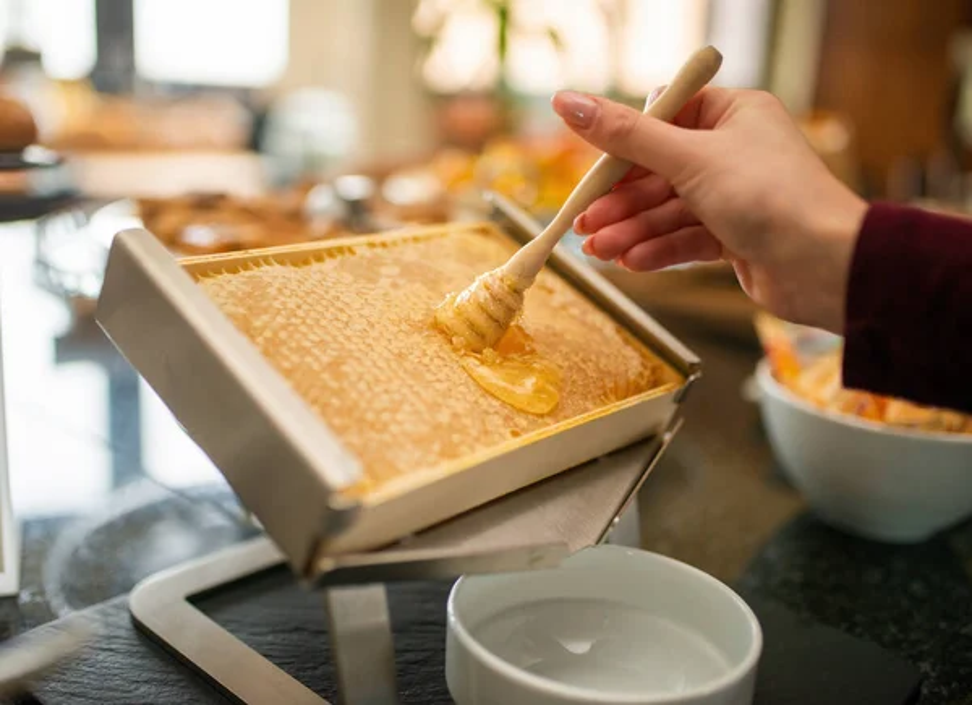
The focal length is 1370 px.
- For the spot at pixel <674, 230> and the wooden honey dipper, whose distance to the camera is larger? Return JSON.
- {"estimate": "spot at pixel <674, 230>"}
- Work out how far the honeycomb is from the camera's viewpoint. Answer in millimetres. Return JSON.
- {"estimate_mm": 550}
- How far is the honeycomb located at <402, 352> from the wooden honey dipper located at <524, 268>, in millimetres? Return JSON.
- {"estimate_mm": 71}
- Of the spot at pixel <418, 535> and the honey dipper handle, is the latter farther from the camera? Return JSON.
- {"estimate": true}
